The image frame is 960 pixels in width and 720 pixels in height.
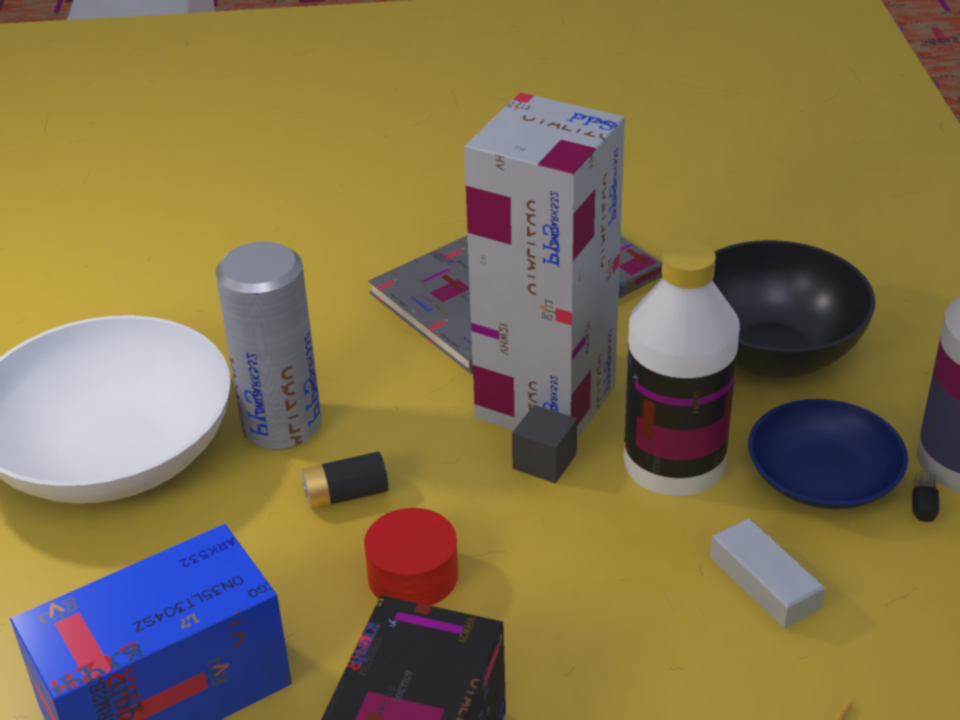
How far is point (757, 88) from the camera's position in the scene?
52.89 inches

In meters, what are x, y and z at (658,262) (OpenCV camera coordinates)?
(0.133, -0.072, 1.120)

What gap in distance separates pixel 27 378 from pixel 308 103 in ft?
1.446

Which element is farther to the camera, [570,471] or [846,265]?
[846,265]

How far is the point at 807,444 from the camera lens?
38.20 inches

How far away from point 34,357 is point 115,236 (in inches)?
7.91

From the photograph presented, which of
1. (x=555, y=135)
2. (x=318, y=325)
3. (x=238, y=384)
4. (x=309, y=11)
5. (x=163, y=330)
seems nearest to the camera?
(x=555, y=135)

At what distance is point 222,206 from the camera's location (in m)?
1.217

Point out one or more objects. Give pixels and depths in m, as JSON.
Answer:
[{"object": "box", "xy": [160, 638], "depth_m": 0.767}, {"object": "bottle", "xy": [680, 376], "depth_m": 0.882}]

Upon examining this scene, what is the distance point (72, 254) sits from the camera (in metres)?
1.170

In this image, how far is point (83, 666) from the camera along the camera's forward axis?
0.754 meters

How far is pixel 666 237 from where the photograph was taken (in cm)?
116.5

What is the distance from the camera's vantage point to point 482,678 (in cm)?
74.3

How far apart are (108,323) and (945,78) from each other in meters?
2.598

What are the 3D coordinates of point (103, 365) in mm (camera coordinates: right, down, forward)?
(-257, 4, 1030)

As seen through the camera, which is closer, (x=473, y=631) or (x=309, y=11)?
(x=473, y=631)

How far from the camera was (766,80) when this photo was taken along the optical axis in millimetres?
1354

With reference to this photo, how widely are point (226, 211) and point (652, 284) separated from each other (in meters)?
0.350
